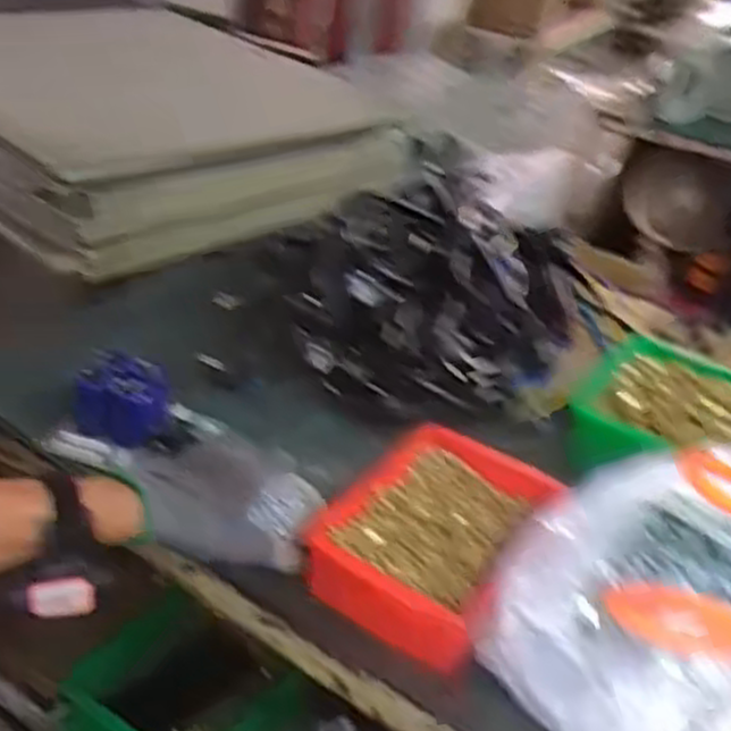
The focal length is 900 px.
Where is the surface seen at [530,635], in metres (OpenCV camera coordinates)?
(0.107, 0.175, 0.597)

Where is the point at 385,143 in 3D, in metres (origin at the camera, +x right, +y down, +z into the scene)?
(0.031, -0.355, 1.444)

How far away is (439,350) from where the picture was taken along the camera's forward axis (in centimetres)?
87.6

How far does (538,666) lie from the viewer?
597 mm

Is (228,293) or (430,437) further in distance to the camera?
(228,293)

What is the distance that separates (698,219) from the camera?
2194 mm

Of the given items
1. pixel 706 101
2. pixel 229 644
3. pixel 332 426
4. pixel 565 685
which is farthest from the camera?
pixel 706 101

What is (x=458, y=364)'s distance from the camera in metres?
0.89

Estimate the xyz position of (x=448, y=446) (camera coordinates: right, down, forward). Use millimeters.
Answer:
(72, 71, 795)

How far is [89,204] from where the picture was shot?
1063mm

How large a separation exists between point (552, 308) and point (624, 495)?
320 millimetres

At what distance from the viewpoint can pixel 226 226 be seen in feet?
3.82

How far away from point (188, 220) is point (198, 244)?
0.128ft

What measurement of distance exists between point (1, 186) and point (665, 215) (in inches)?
64.05

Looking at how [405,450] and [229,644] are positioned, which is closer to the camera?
[405,450]

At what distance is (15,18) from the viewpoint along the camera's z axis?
4.708 ft

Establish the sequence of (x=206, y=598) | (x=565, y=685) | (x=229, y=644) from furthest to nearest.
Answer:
(x=229, y=644) → (x=206, y=598) → (x=565, y=685)

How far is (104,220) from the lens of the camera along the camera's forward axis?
1074 mm

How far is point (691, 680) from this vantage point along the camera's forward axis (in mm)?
609

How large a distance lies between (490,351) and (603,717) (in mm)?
409

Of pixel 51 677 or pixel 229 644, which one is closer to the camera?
pixel 51 677

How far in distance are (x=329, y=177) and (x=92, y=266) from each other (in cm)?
41.2

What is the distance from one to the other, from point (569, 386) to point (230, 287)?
418 mm
